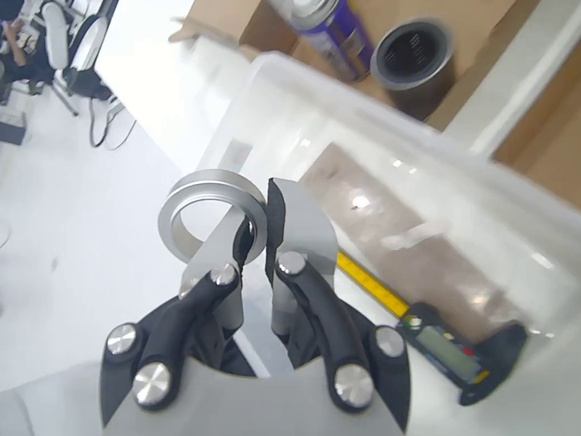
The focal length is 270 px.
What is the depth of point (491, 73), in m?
0.199
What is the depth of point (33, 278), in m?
2.807
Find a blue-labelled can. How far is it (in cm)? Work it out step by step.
Pixel: (322, 15)
Endpoints: (302, 36), (353, 12)
Apparent span = sqrt((353 - 302)**2 + (36 - 12)**2) = 56 px
Actual span ~ 4.1 cm
Distance from the camera = focal length * actual span / apparent span = 270 * 4.1 / 56 = 19.8 cm
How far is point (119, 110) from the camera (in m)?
2.274
